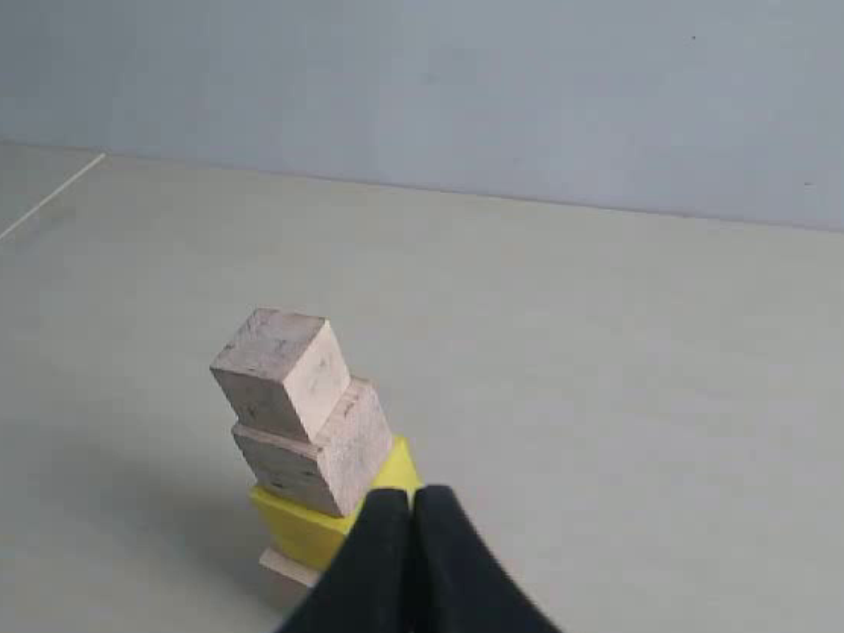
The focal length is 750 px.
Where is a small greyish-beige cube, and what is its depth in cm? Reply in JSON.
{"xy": [280, 372], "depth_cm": 30.9}
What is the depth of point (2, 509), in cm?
59.1
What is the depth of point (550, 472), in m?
0.513
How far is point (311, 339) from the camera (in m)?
0.319
